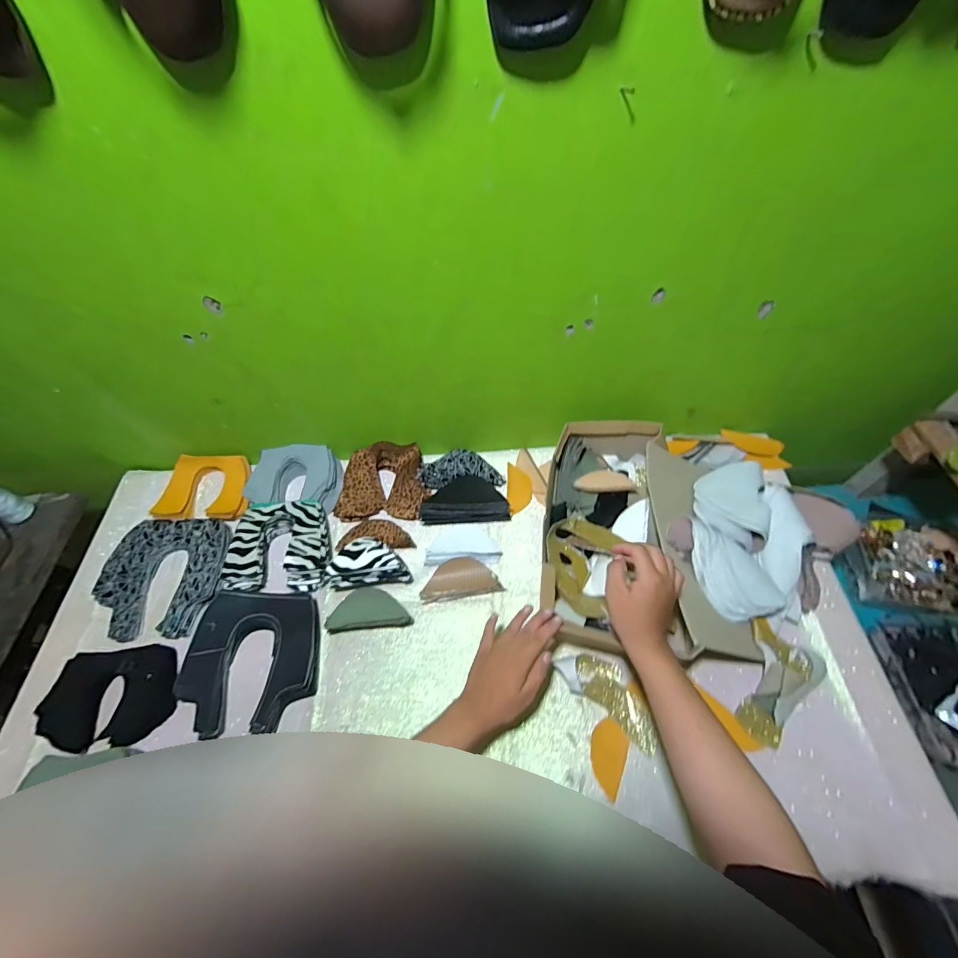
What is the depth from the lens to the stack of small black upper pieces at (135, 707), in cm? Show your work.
Opposite edges: (34, 713), (175, 695)
Actual size across the line of sight ~ 20.0 cm
Size in pixels = sqrt((175 - 34)**2 + (713 - 695)**2) = 142 px
Focal length ~ 430 px
Distance = focal length * actual size / size in pixels = 430 * 20.0 / 142 = 60.6 cm
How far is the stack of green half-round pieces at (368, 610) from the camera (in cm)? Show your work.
Opposite edges: (324, 626), (412, 618)
Actual size across the line of sight ~ 13.3 cm
Size in pixels = sqrt((412 - 324)**2 + (626 - 618)**2) = 88 px
Distance = focal length * actual size / size in pixels = 430 * 13.3 / 88 = 65.0 cm
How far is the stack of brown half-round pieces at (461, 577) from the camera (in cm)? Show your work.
Opposite edges: (419, 593), (499, 580)
Actual size across the line of sight ~ 12.6 cm
Size in pixels = sqrt((499 - 419)**2 + (593 - 580)**2) = 81 px
Distance = focal length * actual size / size in pixels = 430 * 12.6 / 81 = 66.9 cm
